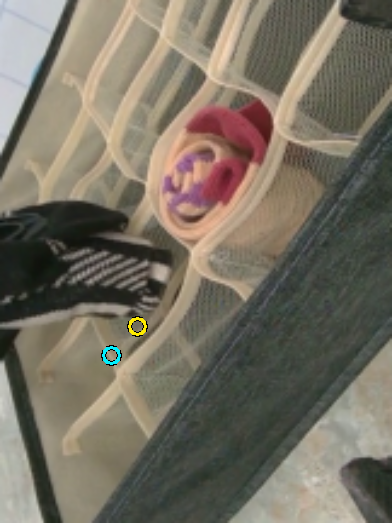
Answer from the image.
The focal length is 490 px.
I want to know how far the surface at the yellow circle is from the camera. 11.8 inches.
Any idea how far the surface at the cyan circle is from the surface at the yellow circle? 1.0 inches.
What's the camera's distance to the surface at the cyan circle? 11.1 inches.
